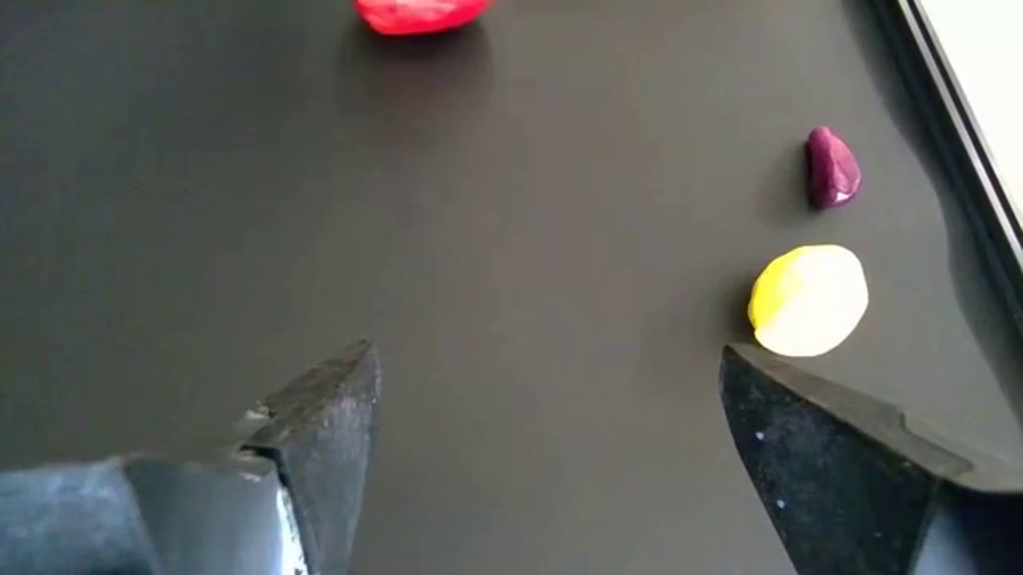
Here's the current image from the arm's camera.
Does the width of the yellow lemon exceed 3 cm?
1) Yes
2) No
1
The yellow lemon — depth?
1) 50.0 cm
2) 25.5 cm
2
